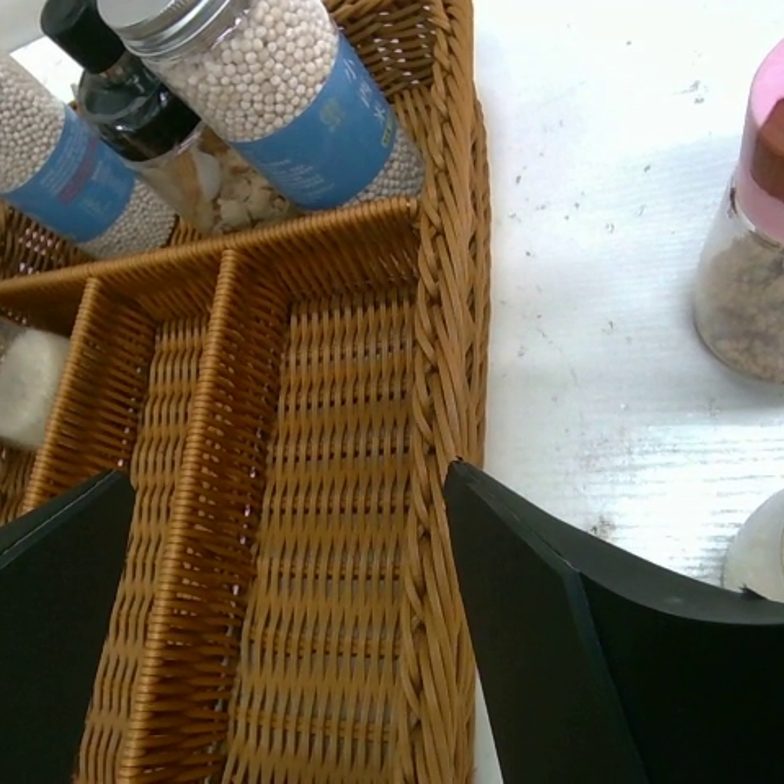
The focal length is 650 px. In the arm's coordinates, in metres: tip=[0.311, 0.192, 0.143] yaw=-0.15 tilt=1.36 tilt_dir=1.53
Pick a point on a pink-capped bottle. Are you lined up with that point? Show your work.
Pink-capped bottle: pixel (760, 294)
Where the gripper would land if it went straight down: (447, 568)
Offset right in the image ≈ 0.115 m
Offset up in the image ≈ 0.058 m
Image right, in the arm's axes = (cos(yaw), sin(yaw)) = (cos(-0.15), sin(-0.15)) = (0.989, -0.149)
Image up, in the arm's axes = (-sin(yaw), cos(yaw)) = (0.149, 0.989)
Move = offset right × image right + offset up × image up = 0.115 × (0.989, -0.149) + 0.058 × (0.149, 0.989) = (0.122, 0.040) m
Goal = tip + move = (0.311, 0.192) + (0.122, 0.040) = (0.433, 0.232) m
Distance to move = √(0.122² + 0.040²) = 0.128 m
Lined up (within 0.02 m)? 0.128 ≥ 0.02, so no
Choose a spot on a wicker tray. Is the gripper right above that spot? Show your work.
Wicker tray: pixel (281, 379)
Where the gripper would land if it went straight down: (447, 568)
Offset right in the image ≈ -0.068 m
Offset up in the image ≈ 0.094 m
Image right, in the arm's axes = (cos(yaw), sin(yaw)) = (cos(-0.15), sin(-0.15)) = (0.989, -0.149)
Image up, in the arm's axes = (-sin(yaw), cos(yaw)) = (0.149, 0.989)
Move = offset right × image right + offset up × image up = -0.068 × (0.989, -0.149) + 0.094 × (0.149, 0.989) = (-0.053, 0.103) m
Goal = tip + move = (0.311, 0.192) + (-0.053, 0.103) = (0.258, 0.295) m
Distance to move = √((-0.053)² + 0.103²) = 0.116 m
Lined up (within 0.02 m)? 0.116 ≥ 0.02, so no
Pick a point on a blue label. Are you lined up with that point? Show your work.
Blue label: pixel (322, 159)
Where the gripper would land if it went straight down: (447, 568)
Offset right in the image ≈ -0.009 m
Offset up in the image ≈ 0.143 m
Image right, in the arm's axes = (cos(yaw), sin(yaw)) = (cos(-0.15), sin(-0.15)) = (0.989, -0.149)
Image up, in the arm's axes = (-sin(yaw), cos(yaw)) = (0.149, 0.989)
Move = offset right × image right + offset up × image up = -0.009 × (0.989, -0.149) + 0.143 × (0.149, 0.989) = (0.012, 0.143) m
Goal = tip + move = (0.311, 0.192) + (0.012, 0.143) = (0.323, 0.335) m
Distance to move = √(0.012² + 0.143²) = 0.144 m
Lined up (within 0.02 m)? 0.144 ≥ 0.02, so no
